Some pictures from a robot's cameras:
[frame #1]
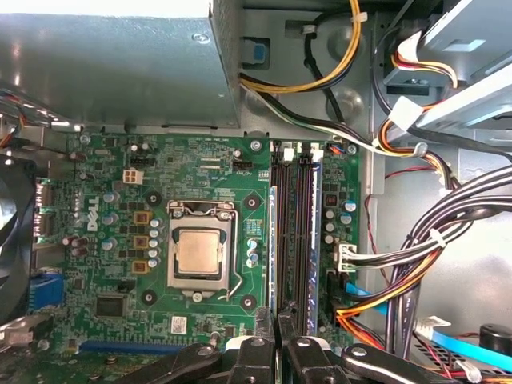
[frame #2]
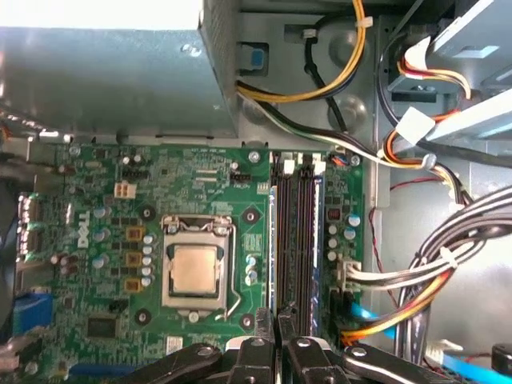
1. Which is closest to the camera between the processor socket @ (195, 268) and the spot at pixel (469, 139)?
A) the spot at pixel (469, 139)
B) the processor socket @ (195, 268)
A)
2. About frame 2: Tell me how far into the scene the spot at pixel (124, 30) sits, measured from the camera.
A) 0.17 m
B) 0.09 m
B)
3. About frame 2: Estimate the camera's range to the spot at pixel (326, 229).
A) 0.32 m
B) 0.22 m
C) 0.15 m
B)
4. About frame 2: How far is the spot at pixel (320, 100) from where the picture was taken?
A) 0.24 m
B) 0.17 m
A)
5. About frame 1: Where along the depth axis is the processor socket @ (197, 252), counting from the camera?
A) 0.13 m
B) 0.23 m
B)
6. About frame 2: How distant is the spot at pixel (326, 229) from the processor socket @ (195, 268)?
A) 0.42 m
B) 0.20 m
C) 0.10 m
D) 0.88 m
C)
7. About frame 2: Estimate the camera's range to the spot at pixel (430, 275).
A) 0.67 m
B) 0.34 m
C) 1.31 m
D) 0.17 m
D)
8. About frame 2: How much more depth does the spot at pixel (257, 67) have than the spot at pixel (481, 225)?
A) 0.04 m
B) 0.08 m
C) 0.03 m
B)
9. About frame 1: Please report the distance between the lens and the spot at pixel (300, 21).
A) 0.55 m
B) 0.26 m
B)
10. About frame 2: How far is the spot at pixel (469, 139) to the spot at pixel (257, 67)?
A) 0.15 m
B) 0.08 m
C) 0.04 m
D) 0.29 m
A)
